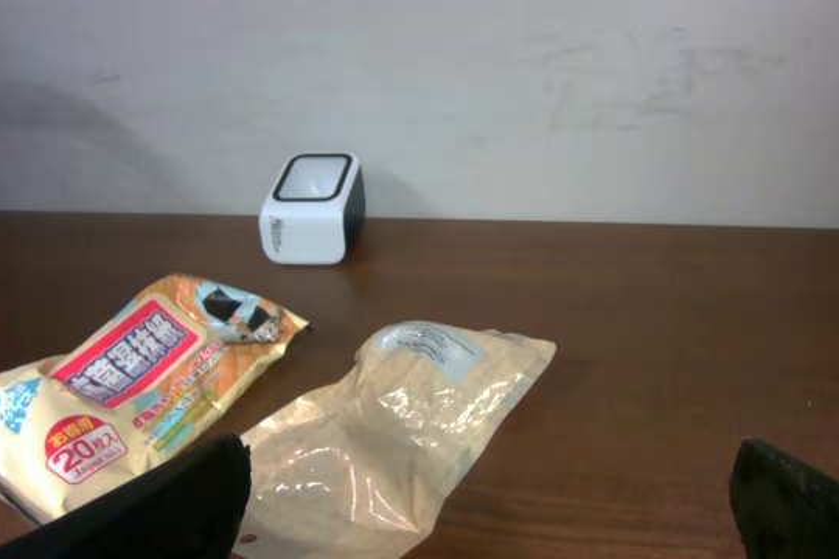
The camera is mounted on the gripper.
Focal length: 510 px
How far past the fingertips, in the pointing direction, is the white packet at (365,451)? approx. 14.8 centimeters
Which direction, left or right, aligns the end effector with the yellow snack bag at (107,406)? left
Q: lateral offset of the white packet at (365,451) from the end effector's fingertips. left by 7.1 centimeters
